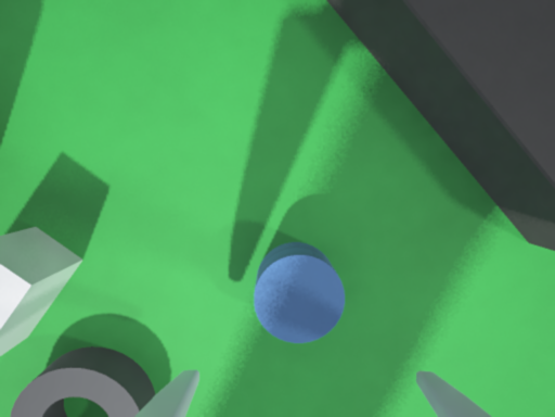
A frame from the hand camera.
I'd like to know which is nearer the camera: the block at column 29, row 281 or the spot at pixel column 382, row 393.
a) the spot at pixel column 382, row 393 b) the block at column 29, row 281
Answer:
b)
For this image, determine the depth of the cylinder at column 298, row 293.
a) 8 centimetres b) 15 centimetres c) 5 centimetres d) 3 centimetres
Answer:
b)
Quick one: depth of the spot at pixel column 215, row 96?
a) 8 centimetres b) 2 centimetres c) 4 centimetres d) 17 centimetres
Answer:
d)
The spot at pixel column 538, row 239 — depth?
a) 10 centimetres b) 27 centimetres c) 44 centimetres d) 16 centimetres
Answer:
d)
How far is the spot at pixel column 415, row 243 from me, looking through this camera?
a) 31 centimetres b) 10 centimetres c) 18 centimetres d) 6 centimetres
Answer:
c)
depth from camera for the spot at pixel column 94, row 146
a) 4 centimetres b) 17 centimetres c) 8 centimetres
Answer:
b)
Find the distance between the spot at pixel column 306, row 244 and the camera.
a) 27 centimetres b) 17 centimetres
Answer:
b)
